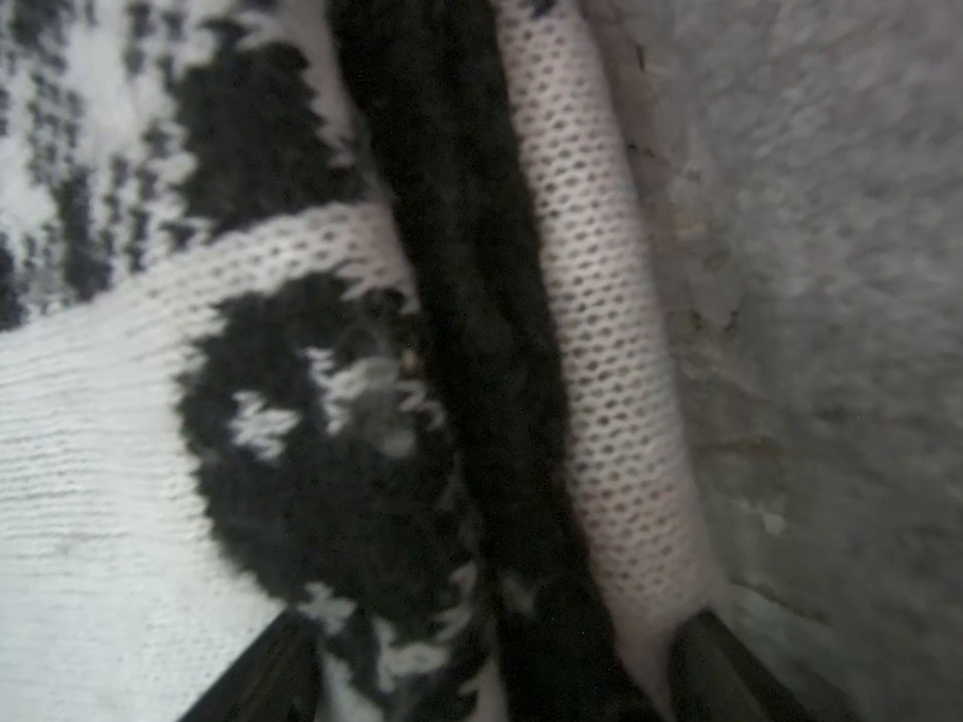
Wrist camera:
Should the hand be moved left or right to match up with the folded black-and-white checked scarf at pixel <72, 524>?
Left.

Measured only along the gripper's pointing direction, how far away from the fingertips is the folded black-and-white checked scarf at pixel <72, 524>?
2.6 centimetres.

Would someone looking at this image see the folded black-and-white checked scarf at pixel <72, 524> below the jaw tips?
No.

